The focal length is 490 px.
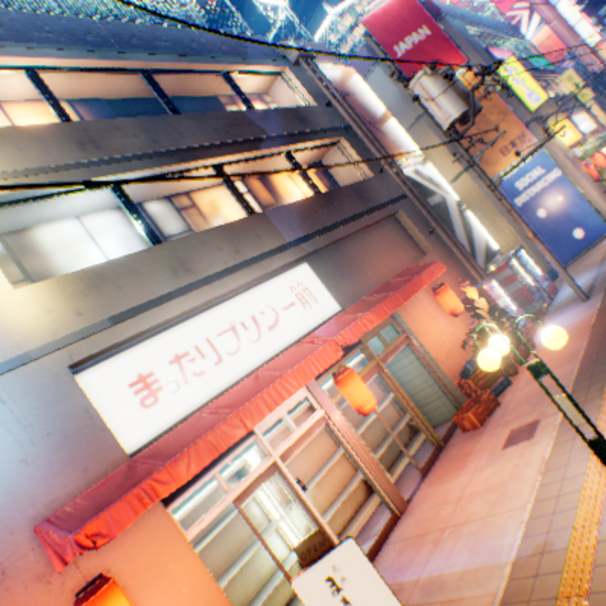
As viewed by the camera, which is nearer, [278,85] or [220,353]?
[220,353]

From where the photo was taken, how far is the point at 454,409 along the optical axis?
40.3 ft

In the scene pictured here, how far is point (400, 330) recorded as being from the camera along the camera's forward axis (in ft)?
40.3

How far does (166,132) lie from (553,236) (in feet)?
52.8

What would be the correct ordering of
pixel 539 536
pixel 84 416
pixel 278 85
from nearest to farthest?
pixel 539 536
pixel 84 416
pixel 278 85

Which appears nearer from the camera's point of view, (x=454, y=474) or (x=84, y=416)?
(x=84, y=416)

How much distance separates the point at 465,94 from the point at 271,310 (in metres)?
8.98

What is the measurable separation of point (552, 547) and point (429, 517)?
9.86 ft

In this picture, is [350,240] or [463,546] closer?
[463,546]

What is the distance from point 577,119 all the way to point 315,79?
68.1 ft

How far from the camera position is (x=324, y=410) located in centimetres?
944

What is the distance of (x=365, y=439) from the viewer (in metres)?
12.0

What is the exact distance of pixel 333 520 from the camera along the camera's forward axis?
10328 mm

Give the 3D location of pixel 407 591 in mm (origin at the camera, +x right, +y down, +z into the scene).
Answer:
(1464, 4014, 6766)

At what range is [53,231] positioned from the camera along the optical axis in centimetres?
916

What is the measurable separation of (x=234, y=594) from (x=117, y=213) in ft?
25.1

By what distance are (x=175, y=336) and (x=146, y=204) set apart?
381cm

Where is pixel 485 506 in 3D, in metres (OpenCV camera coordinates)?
(2.78, 3.09, 7.37)

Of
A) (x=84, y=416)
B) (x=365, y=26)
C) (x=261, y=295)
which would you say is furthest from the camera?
(x=365, y=26)

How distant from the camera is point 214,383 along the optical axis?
8461 millimetres

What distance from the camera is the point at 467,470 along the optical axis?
8972 millimetres

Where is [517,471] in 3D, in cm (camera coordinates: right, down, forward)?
(339, 266, 764)

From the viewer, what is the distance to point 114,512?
17.9ft
